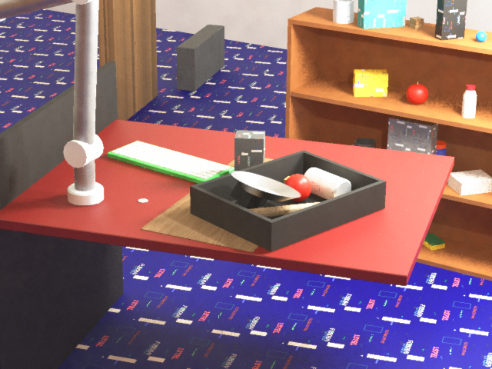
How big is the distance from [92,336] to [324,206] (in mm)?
1103

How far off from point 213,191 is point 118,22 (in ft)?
8.120

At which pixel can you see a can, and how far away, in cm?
[327,184], 299.3 cm

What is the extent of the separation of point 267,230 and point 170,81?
3.464 metres

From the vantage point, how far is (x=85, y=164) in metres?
2.966

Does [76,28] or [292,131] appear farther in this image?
[292,131]

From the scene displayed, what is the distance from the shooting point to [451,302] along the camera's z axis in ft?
12.568

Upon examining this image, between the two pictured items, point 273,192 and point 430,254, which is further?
point 430,254

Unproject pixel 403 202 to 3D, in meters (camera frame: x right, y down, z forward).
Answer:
(0.409, 0.047, 3.033)

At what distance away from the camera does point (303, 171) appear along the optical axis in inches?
124.94

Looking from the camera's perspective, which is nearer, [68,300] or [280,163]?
[280,163]

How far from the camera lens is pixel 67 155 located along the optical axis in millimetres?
2958

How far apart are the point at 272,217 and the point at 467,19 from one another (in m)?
3.467

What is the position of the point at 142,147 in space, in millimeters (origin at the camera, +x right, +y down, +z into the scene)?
(-297, -105, 3341)

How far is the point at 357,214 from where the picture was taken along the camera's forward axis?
292.0 centimetres

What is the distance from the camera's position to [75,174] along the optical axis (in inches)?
117.48

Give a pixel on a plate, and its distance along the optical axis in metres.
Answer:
(264, 187), 2.955 metres

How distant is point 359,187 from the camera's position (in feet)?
9.924

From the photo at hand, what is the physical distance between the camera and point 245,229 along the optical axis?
2.794m
